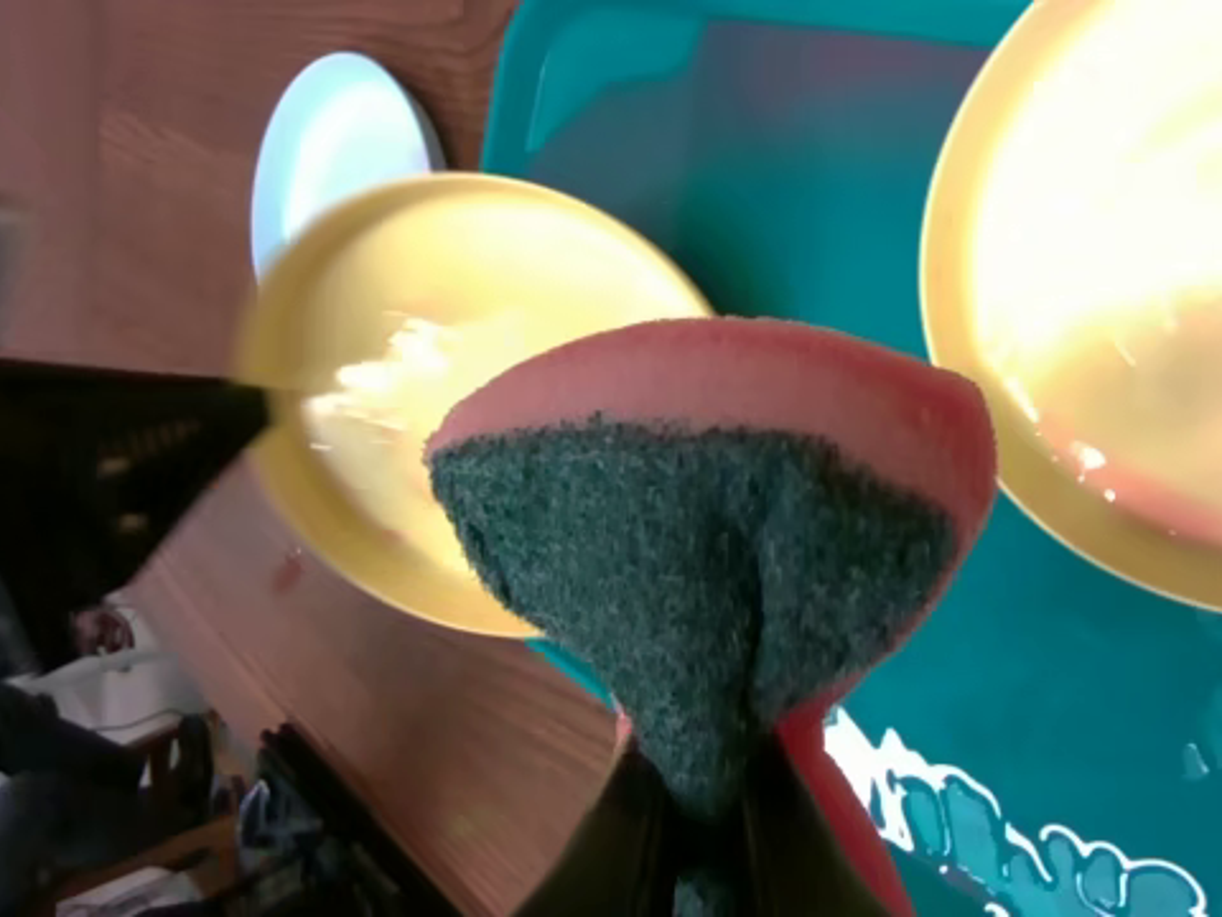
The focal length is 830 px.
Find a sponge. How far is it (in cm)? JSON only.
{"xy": [716, 475], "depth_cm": 7.3}
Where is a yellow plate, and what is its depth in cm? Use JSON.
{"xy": [462, 268], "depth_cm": 28.0}
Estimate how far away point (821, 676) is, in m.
0.08
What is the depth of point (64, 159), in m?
0.69
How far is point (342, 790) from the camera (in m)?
0.55
